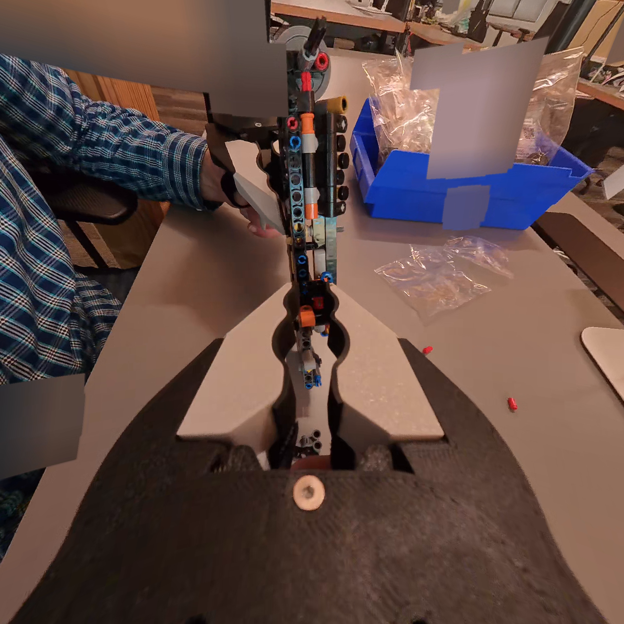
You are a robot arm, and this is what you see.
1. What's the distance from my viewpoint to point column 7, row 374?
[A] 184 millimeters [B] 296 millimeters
A
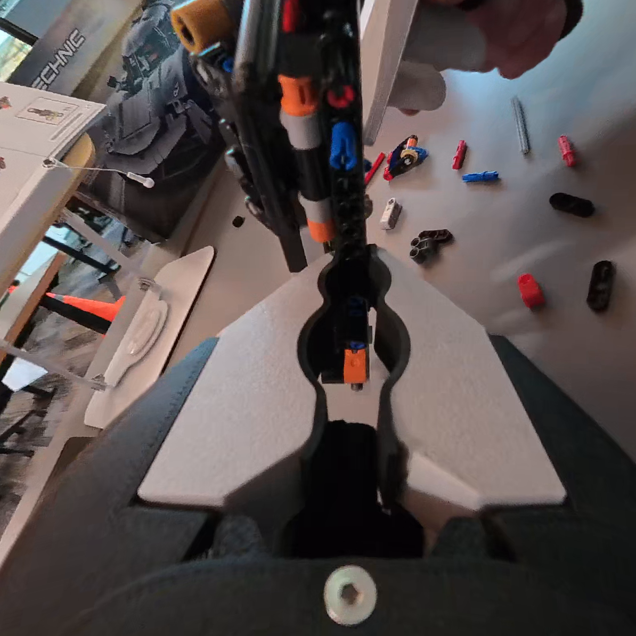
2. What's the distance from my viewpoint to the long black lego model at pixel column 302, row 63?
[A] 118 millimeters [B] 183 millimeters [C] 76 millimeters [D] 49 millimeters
C
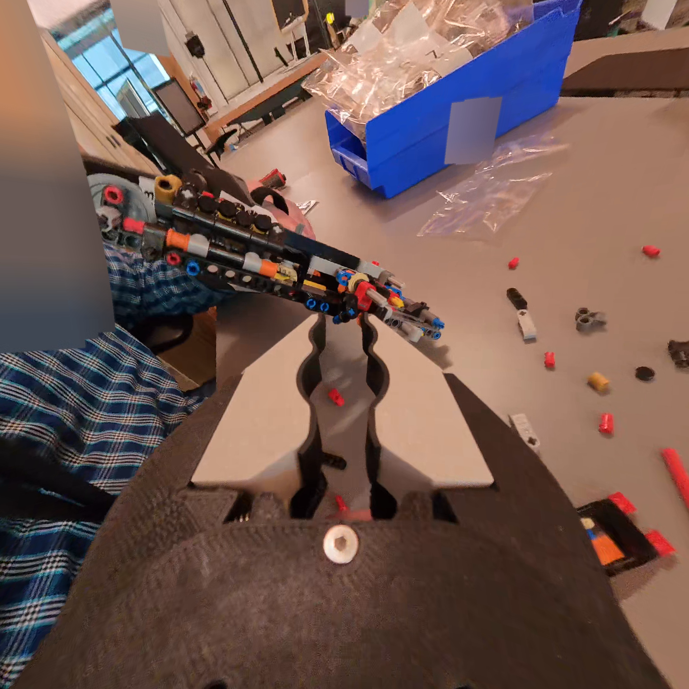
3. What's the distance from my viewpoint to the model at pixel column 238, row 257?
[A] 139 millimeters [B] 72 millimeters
A
